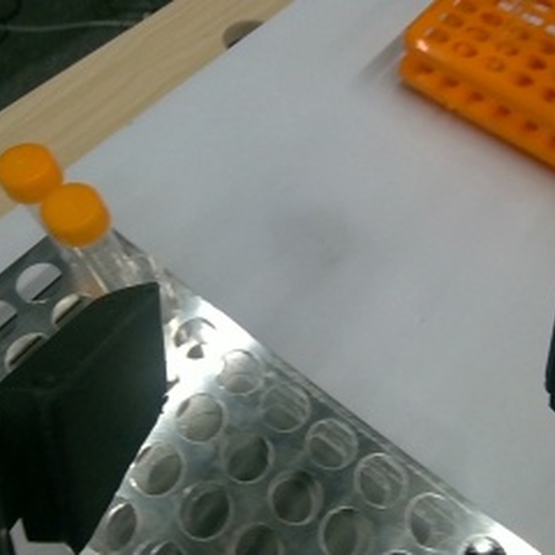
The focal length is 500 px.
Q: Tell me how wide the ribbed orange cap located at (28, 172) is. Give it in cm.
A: ~2 cm.
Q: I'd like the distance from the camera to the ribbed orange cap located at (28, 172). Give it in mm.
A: ~177 mm.
